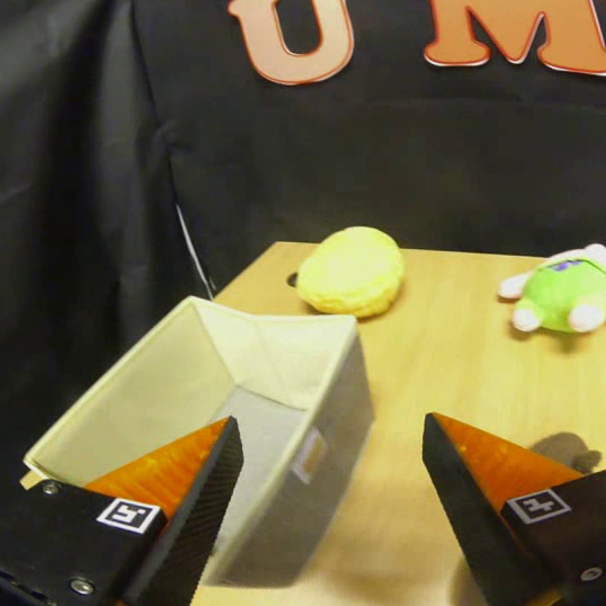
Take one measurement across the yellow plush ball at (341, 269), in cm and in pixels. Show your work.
Physical size ≈ 14.8 cm
Endpoints: (300, 263), (404, 279)
Size in pixels = √((404 - 300)² + (279 - 263)²) = 105 px
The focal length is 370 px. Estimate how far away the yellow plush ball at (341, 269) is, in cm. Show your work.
Distance from the camera = focal length × physical size / size in pixels = 370 × 14.8 / 105 = 52.2 cm
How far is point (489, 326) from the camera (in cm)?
45.8
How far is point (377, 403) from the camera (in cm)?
39.3
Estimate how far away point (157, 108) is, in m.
0.84
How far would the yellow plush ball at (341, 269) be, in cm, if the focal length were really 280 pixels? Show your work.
Distance from the camera = focal length × physical size / size in pixels = 280 × 14.8 / 105 = 39.5 cm
